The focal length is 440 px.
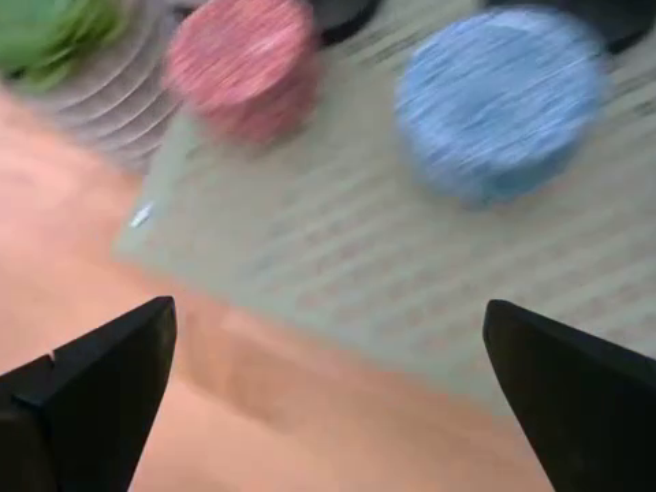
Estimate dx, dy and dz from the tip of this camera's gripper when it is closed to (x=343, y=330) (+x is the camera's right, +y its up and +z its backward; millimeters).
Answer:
(4, -16, -69)

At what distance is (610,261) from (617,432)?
0.366ft

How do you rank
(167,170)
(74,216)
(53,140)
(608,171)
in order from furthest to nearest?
(53,140) > (74,216) > (167,170) > (608,171)

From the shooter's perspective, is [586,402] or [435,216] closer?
[586,402]

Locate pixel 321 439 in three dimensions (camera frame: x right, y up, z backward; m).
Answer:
(-0.005, -0.128, -0.294)

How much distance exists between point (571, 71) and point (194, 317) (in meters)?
0.286

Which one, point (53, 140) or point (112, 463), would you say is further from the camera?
point (53, 140)

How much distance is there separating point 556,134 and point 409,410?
0.204m

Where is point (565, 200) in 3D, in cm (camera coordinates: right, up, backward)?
(9.0, 1.7, -17.6)

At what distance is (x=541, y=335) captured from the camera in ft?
0.293

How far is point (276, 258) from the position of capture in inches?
7.63

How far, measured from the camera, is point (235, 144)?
0.216 metres

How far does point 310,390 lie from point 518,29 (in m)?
0.241

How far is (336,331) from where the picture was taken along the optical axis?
18.0 cm

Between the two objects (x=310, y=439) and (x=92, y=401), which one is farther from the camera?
(x=310, y=439)

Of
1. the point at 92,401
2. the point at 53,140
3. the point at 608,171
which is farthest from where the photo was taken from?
the point at 53,140

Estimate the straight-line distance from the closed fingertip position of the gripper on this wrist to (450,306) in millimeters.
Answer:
78

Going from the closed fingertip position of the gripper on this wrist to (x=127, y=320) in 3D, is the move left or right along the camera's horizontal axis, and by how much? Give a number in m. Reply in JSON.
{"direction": "left", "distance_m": 0.042}

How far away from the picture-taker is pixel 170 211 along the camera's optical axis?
0.689 feet

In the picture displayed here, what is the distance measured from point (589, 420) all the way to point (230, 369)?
275 millimetres

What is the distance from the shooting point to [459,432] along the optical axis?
27.9 cm

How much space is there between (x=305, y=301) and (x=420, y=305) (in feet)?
0.151

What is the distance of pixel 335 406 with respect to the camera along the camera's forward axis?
0.298 metres

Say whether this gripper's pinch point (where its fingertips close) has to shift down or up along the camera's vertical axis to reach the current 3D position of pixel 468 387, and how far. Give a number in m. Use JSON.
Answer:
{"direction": "down", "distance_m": 0.033}

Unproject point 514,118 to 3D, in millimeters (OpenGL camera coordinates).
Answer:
(59, 41, -145)

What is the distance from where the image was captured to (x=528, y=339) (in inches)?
3.68

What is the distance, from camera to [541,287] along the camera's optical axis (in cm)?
16.9
